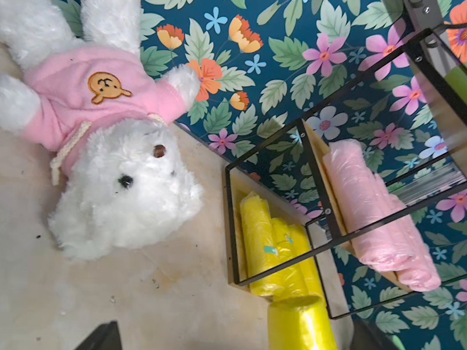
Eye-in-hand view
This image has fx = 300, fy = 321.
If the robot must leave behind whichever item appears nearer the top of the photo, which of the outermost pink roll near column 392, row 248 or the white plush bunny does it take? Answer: The outermost pink roll
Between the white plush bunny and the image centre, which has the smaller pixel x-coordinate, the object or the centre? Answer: The object
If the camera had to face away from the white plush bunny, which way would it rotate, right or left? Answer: Right
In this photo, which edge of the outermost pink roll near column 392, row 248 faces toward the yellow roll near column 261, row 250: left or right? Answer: Left
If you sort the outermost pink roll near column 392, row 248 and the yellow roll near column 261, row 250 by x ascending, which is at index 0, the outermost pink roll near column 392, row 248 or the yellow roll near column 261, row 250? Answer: The yellow roll
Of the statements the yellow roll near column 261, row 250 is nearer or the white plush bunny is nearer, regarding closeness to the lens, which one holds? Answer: The white plush bunny is nearer
